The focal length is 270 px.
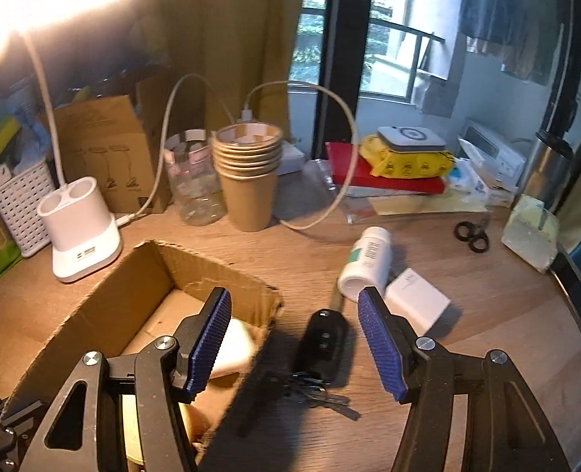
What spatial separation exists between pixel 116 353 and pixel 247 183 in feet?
0.680

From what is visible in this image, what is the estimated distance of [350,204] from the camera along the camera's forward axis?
1.166 ft

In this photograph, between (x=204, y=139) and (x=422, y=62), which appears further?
(x=422, y=62)

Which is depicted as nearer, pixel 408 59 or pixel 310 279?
pixel 310 279

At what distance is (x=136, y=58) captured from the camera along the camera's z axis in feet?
0.853

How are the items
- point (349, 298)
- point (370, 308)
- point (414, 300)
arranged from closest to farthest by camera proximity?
point (370, 308), point (414, 300), point (349, 298)

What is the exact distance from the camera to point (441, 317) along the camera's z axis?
9.03 inches

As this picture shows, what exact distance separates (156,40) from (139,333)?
361mm

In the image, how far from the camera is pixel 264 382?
0.189 meters

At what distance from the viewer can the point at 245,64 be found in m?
0.319

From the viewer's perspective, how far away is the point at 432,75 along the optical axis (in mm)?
1568

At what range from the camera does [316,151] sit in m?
0.553

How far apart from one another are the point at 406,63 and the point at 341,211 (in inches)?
84.40

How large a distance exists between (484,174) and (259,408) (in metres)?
0.458

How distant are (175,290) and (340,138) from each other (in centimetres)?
43.3

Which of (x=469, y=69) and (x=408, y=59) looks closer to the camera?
(x=469, y=69)

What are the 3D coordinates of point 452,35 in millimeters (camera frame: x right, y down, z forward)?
(1245, -1517, 1292)

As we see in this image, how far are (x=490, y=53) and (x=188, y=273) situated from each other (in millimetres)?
1723

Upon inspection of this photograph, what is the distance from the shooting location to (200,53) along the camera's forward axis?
11.67 inches

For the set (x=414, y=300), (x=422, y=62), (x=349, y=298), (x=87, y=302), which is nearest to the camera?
(x=87, y=302)

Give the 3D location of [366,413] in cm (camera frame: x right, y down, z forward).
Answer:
(5.9, 14.1, 16.8)

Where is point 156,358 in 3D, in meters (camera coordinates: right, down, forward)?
(-0.041, 0.038, 0.067)

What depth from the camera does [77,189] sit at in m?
0.245
